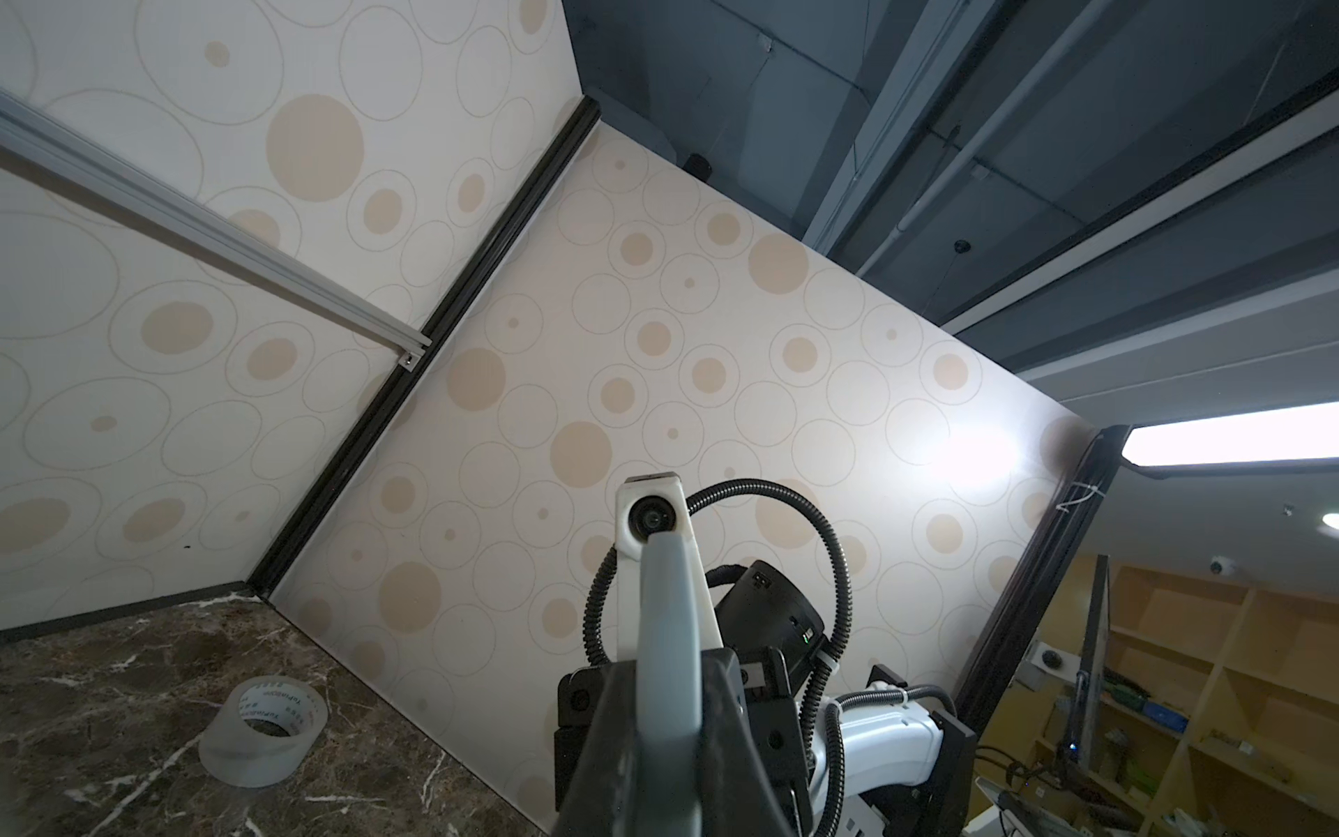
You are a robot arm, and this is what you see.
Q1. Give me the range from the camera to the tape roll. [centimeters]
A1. 46.5 cm.

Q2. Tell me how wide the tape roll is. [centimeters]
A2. 9.5 cm.

